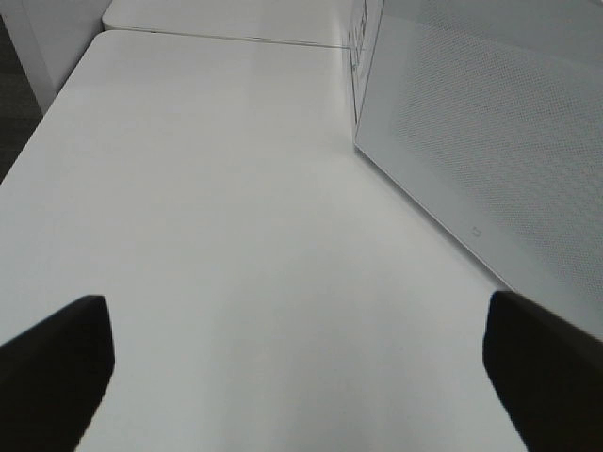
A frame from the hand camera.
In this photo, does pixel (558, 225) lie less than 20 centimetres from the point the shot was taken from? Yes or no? No
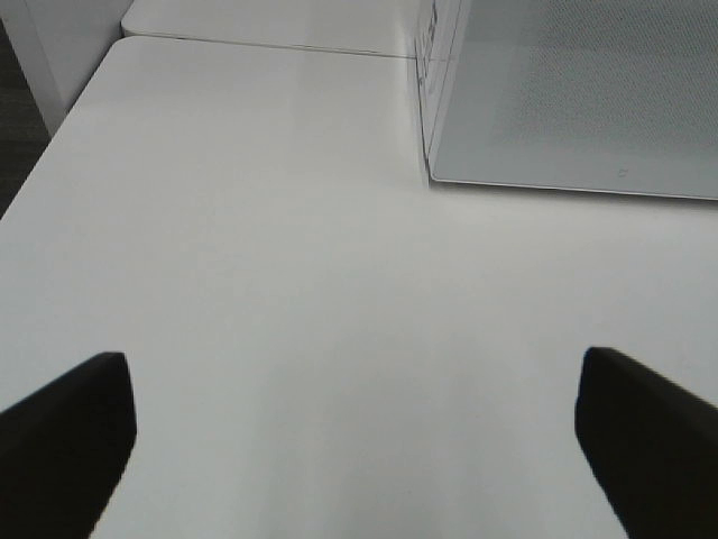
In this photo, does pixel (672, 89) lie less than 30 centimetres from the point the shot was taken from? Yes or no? No
